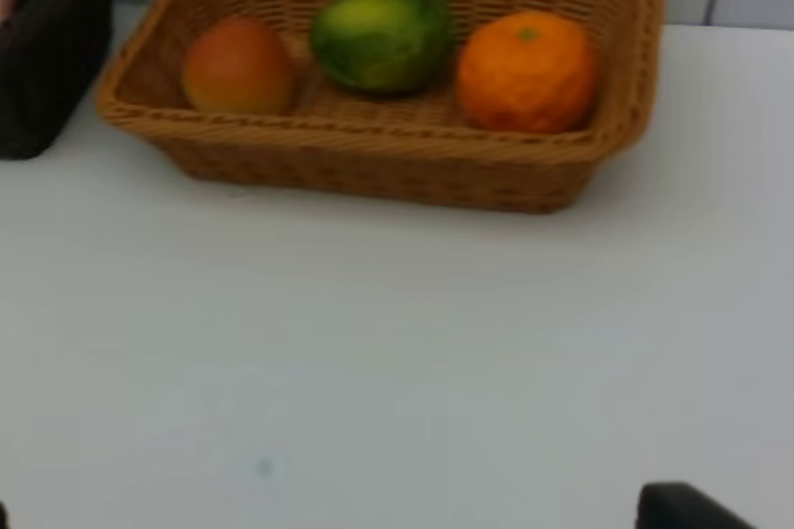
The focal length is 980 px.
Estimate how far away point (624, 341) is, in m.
0.475
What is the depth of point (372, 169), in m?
0.534
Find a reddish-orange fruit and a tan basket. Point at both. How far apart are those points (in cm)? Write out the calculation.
Reddish-orange fruit: at (236, 64), depth ≈ 56.6 cm
Tan basket: at (408, 149), depth ≈ 49.1 cm
Offset in the image plane ≈ 10.7 cm
Depth offset = 56.6 - 49.1 = 7.5 cm
Straight-line distance = √(offset in the image plane² + depth offset²) = √(10.7² + 7.5²) = 13.1 cm
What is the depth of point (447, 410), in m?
0.460
